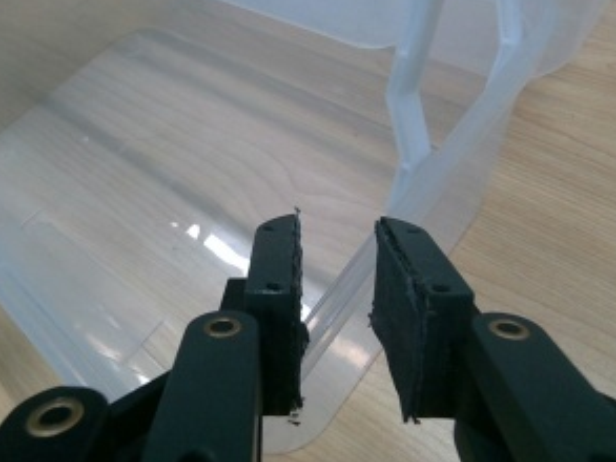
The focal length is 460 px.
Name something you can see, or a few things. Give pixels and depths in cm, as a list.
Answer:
- box (114, 133): 29.8 cm

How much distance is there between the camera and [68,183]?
0.281 meters

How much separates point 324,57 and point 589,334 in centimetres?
22.2

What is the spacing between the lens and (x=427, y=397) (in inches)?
3.08

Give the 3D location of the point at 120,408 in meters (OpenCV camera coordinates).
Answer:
(-0.026, 0.024, 0.062)

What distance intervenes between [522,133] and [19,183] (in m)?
0.304

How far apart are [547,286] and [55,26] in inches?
16.70

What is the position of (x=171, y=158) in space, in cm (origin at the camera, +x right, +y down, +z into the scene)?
(-8.4, -4.5, 27.7)

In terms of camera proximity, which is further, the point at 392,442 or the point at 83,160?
the point at 83,160

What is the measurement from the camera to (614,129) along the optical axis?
23.8 cm

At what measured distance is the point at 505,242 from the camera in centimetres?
21.5

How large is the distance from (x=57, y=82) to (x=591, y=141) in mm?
359

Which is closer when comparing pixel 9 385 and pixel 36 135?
pixel 9 385

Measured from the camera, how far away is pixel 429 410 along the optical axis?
0.079 meters

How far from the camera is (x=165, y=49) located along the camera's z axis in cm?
33.9

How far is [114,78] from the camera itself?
1.082 feet

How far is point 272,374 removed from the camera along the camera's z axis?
79 millimetres

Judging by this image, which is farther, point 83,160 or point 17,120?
point 17,120
